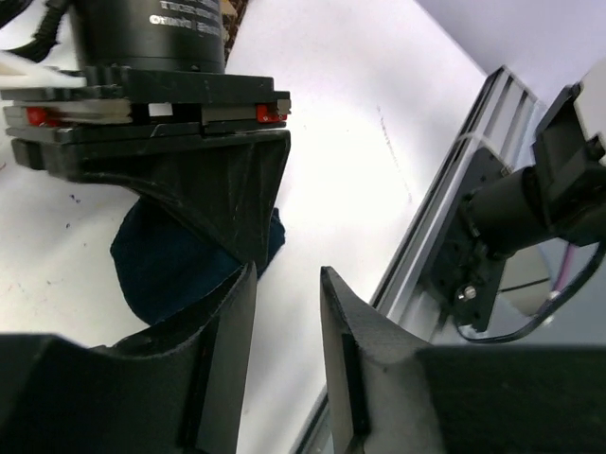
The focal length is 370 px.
Which is closer to the camera if you compare the point at x=557, y=193 and the point at x=525, y=220? Answer: the point at x=557, y=193
camera to the point at x=242, y=111 distance pls
Report lengths in cm. Answer: 15.7 cm
how far between the point at x=525, y=220 and the point at x=184, y=263
Report lengths in cm. Answer: 25.3 cm
Can you tell if the point at x=133, y=172 is more than 20 cm away from the camera? Answer: no
Camera-to-point at x=184, y=263 range in cm? Answer: 19.9 cm
Which of the point at x=449, y=323 and the point at x=479, y=45 is at the greater distance from the camera? Answer: the point at x=479, y=45
Length of the straight line joining the point at x=449, y=323 and the point at x=242, y=111 in cm? Answer: 23.2 cm
how far is the point at x=557, y=193 from the point at x=133, y=172 in real life
Report lengths in cm. Answer: 25.0 cm
